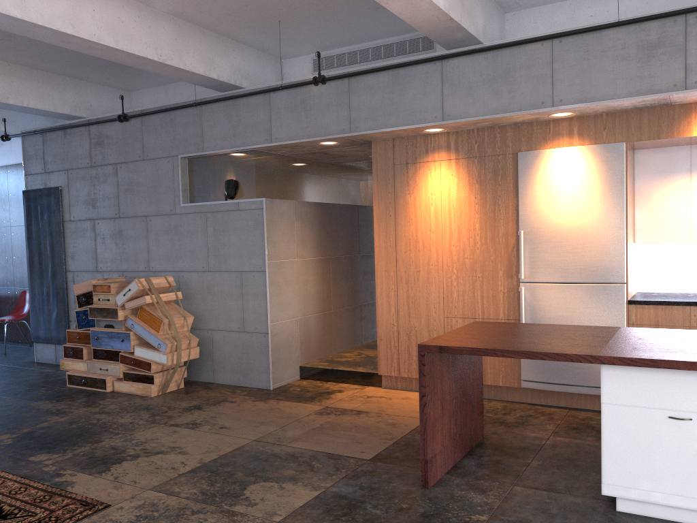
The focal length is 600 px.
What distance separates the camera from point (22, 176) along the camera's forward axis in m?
10.4

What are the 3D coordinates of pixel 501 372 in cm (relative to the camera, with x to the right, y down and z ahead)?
(127, 97, 599)

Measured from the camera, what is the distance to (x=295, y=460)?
4.56 meters

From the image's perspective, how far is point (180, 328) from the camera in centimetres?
687

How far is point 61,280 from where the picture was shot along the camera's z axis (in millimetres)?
8413

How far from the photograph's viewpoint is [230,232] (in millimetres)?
6922

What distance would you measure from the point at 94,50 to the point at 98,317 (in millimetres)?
2955

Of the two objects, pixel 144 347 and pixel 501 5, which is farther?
pixel 144 347

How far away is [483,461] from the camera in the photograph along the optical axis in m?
4.43

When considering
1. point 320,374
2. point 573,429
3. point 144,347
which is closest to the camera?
point 573,429

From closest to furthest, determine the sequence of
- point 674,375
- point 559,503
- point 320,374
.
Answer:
point 674,375
point 559,503
point 320,374

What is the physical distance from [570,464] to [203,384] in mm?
4434

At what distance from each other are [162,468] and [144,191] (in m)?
4.15

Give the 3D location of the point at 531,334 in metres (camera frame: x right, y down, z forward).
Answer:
(1.09, 0.42, 4.18)

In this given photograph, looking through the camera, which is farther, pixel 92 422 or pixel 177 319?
pixel 177 319

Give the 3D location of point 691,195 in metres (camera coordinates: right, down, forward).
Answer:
(2.93, -0.74, 5.58)

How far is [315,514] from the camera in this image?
365 cm

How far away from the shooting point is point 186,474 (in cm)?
434

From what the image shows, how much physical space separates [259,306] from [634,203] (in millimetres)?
4061

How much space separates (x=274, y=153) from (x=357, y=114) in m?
1.51

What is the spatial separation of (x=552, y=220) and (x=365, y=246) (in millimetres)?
3544

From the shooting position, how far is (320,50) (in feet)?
24.0

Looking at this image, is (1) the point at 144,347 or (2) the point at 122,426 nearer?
(2) the point at 122,426
